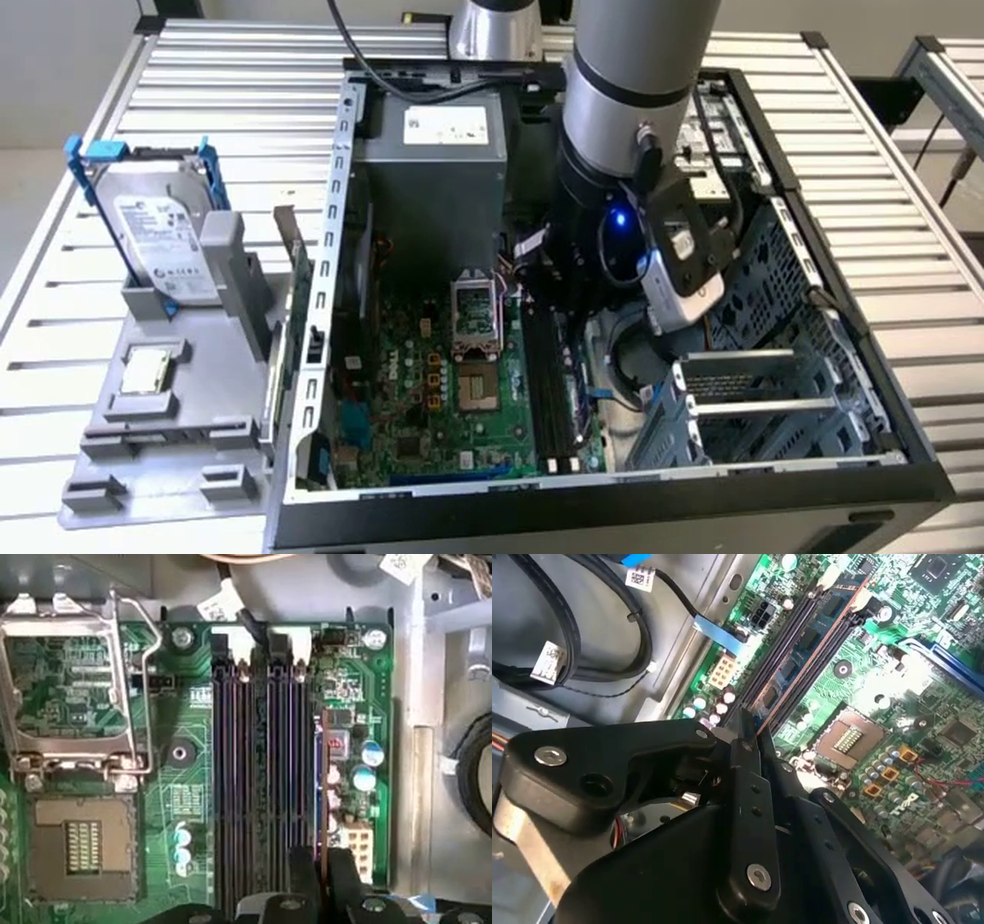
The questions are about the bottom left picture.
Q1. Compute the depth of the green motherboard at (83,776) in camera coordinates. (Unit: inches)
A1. 8.5 inches from the camera.

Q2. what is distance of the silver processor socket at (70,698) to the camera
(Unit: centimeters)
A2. 21.4 centimeters or so.

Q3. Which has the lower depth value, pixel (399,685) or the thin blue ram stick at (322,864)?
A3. The nearer one is the thin blue ram stick at (322,864).

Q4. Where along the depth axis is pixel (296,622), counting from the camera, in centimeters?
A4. I'd say 20.7 centimeters.

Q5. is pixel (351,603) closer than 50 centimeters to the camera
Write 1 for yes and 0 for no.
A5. 1

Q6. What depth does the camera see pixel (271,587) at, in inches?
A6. 8.4 inches or so.

